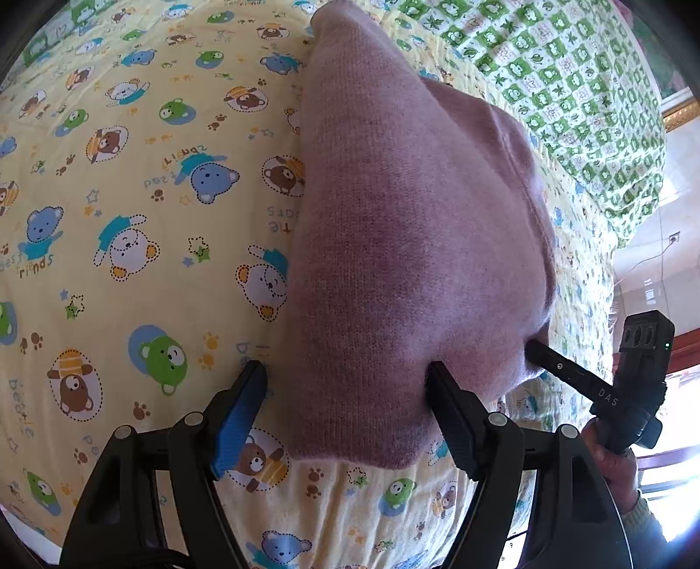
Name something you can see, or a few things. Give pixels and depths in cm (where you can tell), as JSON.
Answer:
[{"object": "pink knitted sweater", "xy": [411, 244]}, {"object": "green checked quilt", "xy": [568, 88]}, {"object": "yellow bear-print sheet", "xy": [131, 219], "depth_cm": 10.0}]

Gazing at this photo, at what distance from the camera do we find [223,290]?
11.7cm

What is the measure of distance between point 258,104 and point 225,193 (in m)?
0.083

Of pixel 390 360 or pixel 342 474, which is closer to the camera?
pixel 390 360

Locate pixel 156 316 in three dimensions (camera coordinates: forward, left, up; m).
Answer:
(0.098, 0.084, -0.010)

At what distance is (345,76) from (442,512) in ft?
0.903

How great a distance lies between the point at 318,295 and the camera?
0.092m

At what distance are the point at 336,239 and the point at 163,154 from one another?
119 millimetres

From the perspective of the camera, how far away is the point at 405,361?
94 millimetres

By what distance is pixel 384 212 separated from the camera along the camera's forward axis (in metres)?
0.092

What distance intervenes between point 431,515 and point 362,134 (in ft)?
0.747

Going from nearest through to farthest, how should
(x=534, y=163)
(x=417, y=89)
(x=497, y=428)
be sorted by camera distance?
(x=497, y=428) → (x=417, y=89) → (x=534, y=163)

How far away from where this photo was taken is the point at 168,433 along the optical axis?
0.215 ft

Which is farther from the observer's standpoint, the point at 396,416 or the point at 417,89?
the point at 417,89

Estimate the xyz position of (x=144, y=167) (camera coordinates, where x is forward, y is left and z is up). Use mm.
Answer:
(106, 111, 70)

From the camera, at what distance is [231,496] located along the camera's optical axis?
0.291 feet

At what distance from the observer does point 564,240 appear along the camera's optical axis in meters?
0.352

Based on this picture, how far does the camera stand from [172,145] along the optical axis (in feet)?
0.380
